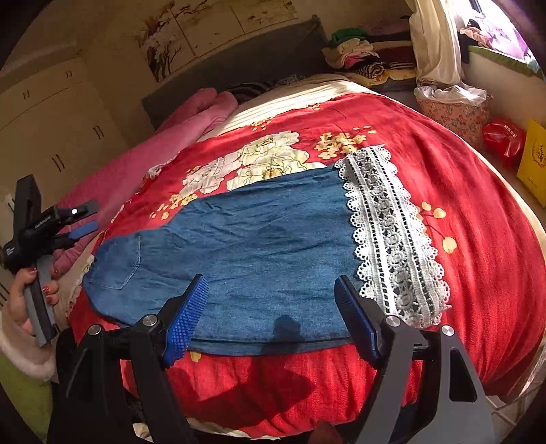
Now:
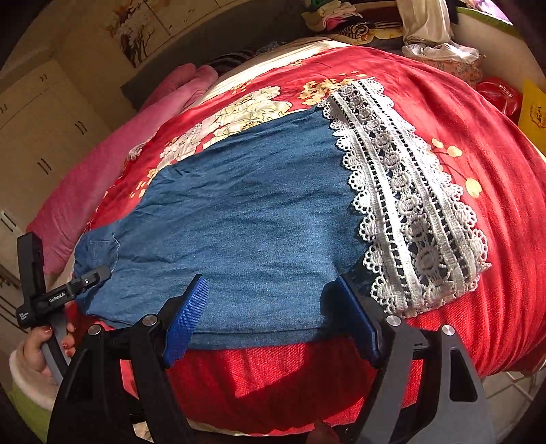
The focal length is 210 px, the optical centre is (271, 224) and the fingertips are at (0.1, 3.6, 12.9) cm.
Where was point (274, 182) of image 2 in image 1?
[296, 230]
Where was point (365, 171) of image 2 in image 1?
[367, 229]
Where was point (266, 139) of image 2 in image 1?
[289, 190]
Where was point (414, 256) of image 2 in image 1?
[396, 296]
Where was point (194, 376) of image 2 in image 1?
[209, 379]
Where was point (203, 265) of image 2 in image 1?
[232, 290]
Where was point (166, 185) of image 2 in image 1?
[196, 214]
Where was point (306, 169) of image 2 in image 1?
[321, 222]
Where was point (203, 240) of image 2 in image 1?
[234, 270]
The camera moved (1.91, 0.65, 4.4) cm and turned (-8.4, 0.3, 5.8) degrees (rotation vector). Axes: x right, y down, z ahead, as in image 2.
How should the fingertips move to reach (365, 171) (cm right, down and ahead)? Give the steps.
Same point in image 1: (367, 229)
Lens distortion: too large to triangulate
Depth by eye ≈ 13.2 cm
Right of the camera ≈ 6.6 cm
Down from the camera ≈ -3.7 cm
From the fingertips = (right, down, depth) − fingertips = (6.6, -3.7, 13.2) − (0.1, 3.6, 12.9) = (6.5, -7.3, 0.3) cm
Between the fingers? no
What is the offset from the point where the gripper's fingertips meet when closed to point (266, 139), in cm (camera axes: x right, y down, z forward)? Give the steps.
Same point in image 1: (289, 190)
Lens distortion: too large to triangulate
Depth by eye ≈ 20.2 cm
Right of the camera ≈ -0.5 cm
Down from the camera ≈ -8.7 cm
From the fingertips = (right, down, depth) − fingertips = (-0.5, -8.7, 20.2) − (0.1, 3.6, 12.9) = (-0.6, -12.3, 7.3) cm
Between the fingers? no
